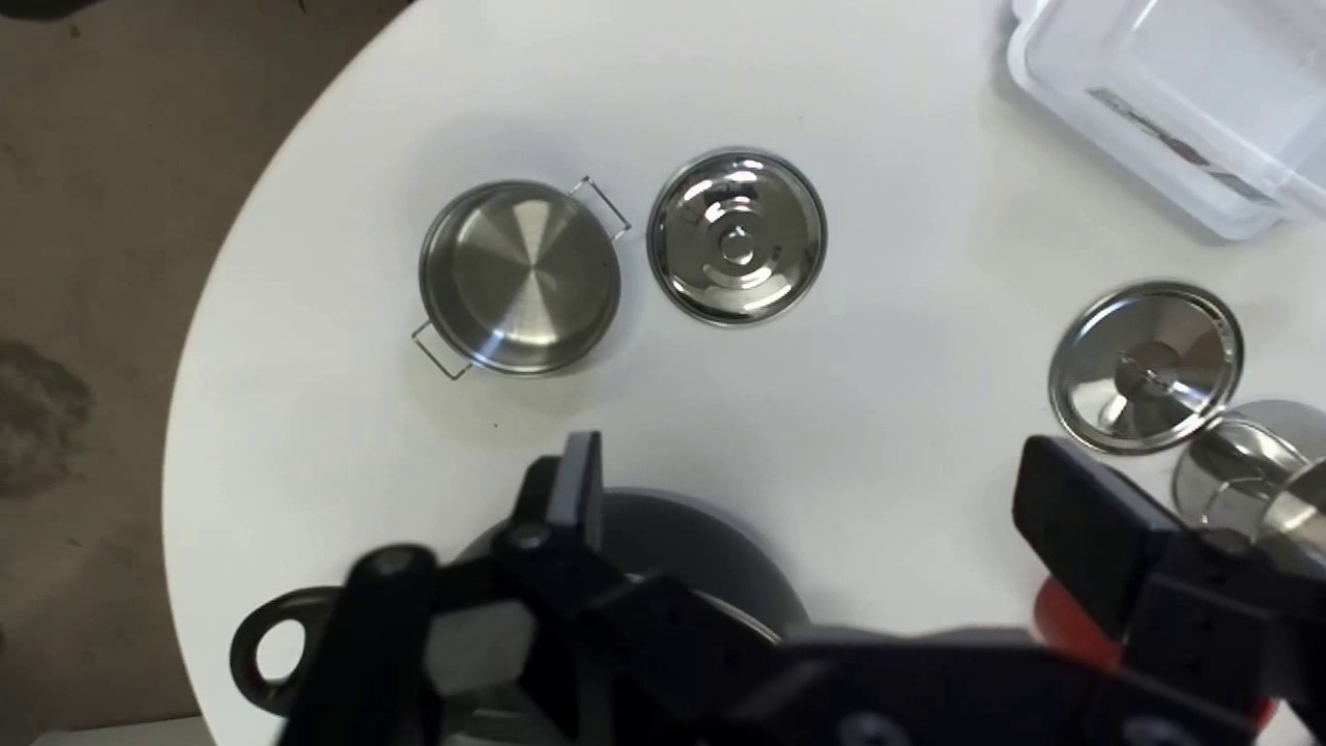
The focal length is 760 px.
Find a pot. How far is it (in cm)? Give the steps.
Position in the image: (520, 278)
Opposite edges: (420, 277), (621, 277)
Span in pixels = 621 - 420 = 201 px
True span ≈ 10.8 cm
Depth = focal length · true span / span in pixels = 760 · 10.8 / 201 = 40.8 cm
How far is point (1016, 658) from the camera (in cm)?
9.5
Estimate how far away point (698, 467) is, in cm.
45.0
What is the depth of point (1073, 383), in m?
0.422
